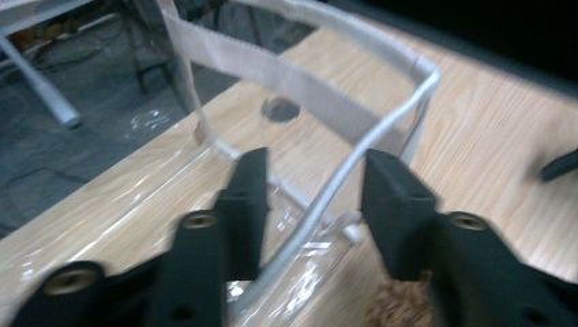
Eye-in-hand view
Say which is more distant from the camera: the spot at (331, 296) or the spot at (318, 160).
the spot at (318, 160)

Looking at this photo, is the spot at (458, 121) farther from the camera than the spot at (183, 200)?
yep

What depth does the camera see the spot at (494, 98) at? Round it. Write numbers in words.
thirty-eight centimetres

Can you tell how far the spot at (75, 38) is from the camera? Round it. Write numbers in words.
one hundred sixty-four centimetres

